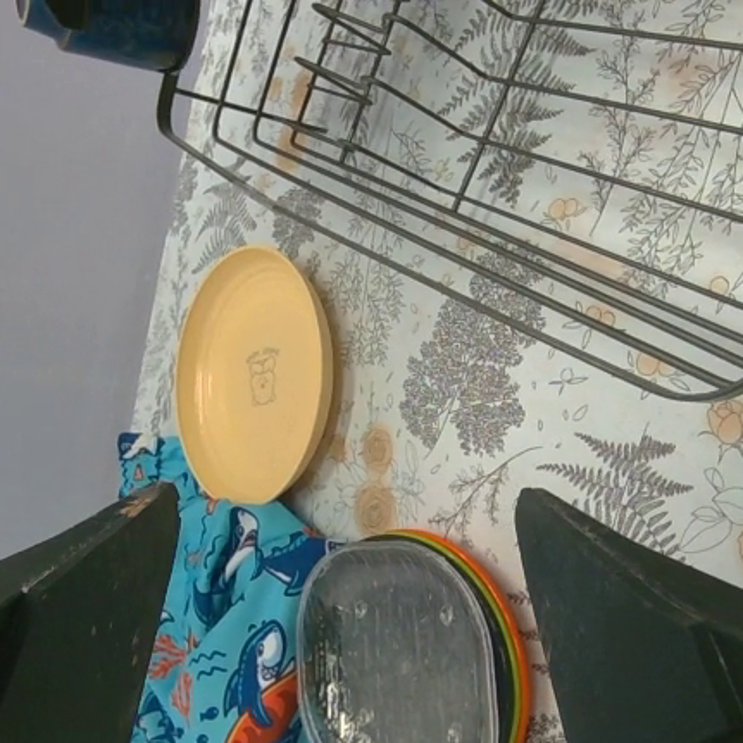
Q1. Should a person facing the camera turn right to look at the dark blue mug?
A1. yes

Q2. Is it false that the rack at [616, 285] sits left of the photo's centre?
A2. yes

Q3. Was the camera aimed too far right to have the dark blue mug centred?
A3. yes

